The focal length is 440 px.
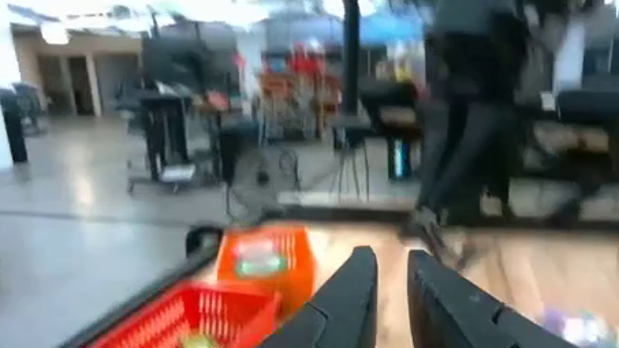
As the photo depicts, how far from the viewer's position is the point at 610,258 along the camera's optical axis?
0.652m

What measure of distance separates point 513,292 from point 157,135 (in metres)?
3.796

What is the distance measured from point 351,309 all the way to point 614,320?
568mm

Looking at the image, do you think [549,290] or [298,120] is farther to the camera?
[298,120]

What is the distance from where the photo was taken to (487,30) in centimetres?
26.1

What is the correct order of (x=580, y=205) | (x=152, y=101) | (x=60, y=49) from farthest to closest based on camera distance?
1. (x=60, y=49)
2. (x=152, y=101)
3. (x=580, y=205)

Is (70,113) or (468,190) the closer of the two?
(468,190)

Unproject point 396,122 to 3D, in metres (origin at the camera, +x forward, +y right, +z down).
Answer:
(0.331, 0.066, -0.039)

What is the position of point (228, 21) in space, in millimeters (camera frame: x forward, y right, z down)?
(4643, -804, -1549)

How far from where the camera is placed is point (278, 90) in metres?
4.621

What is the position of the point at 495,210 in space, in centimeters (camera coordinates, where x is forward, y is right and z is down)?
(29.1, 12.7, 2.5)

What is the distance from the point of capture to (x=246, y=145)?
392.6 centimetres

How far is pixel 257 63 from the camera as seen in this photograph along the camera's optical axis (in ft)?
15.102

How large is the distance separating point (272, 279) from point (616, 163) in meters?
0.398

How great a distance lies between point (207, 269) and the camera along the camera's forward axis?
0.677m

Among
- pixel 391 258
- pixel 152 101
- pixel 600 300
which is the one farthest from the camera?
pixel 152 101

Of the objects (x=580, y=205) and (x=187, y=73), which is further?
(x=187, y=73)

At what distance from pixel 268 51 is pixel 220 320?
433.0 cm

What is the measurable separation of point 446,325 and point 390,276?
1.929ft

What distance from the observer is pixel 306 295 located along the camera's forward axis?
54.9cm

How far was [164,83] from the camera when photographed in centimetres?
394.7

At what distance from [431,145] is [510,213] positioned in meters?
0.072

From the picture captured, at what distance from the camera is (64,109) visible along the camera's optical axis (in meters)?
5.480
